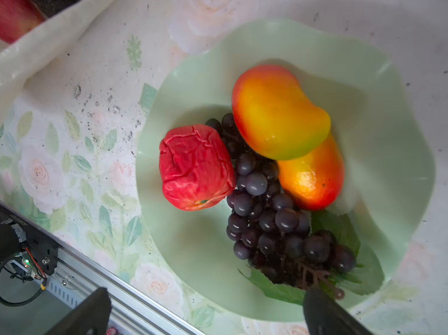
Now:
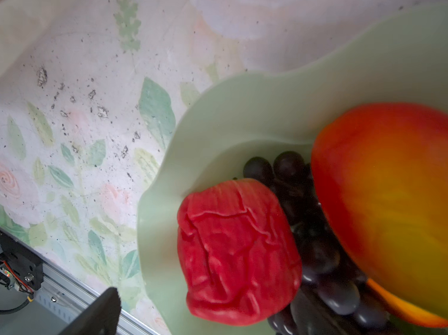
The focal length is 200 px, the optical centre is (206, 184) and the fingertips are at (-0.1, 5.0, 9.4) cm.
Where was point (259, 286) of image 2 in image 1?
[199, 165]
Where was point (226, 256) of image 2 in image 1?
[183, 153]
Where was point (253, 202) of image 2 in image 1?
[200, 129]
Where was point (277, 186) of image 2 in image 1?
[225, 137]
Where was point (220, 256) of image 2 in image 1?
[179, 154]
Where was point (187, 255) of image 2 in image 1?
[163, 161]
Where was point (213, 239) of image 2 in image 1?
[176, 147]
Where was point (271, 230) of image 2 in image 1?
[208, 140]
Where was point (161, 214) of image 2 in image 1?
[151, 159]
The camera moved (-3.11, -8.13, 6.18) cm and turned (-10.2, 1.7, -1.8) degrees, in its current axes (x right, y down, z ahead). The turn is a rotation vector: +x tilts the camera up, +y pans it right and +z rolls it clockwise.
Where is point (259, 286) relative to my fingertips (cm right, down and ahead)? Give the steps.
Match in image 1: (199, 165)
Lens distortion: small
With the camera's turn undone = (199, 165) rotated by (10.2, -1.7, 1.8) degrees = (194, 128)
Shift in y = 128 - 286 = -158 px
Pixels from centre = 128 - 184 = -56 px
Depth = (focal length * move down - pixels from centre * move ahead) / shift = (200 * (-8.13) - (-56) * 6.18) / (-158) = (-1626 - (-346.08)) / (-158) = -1279.92 / (-158) = 8.1 cm
Right of the camera ~ 2.1 cm
Down from the camera ~ 3.9 cm
From the fingertips = (right, down, depth) - fingertips = (2.1, 3.9, 8.1) - (-0.1, 5.0, 9.4) = (2.2, -1.1, -1.3) cm
Is that point where the fingertips would close? maybe
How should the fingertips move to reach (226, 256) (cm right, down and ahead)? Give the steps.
Match in image 1: (183, 153)
Lens distortion: small
With the camera's turn undone = (183, 153) rotated by (10.2, -1.7, 1.8) degrees = (177, 114)
Shift in y = 114 - 256 = -142 px
Pixels from centre = 114 - 184 = -70 px
Depth = (focal length * move down - pixels from centre * move ahead) / shift = (200 * (-8.13) - (-70) * 6.18) / (-142) = (-1626 - (-432.6)) / (-142) = -1193.4 / (-142) = 8.4 cm
Right of the camera ~ 0.8 cm
Down from the camera ~ 2.8 cm
From the fingertips = (right, down, depth) - fingertips = (0.8, 2.8, 8.4) - (-0.1, 5.0, 9.4) = (0.9, -2.2, -1.0) cm
Is that point where the fingertips would close? no
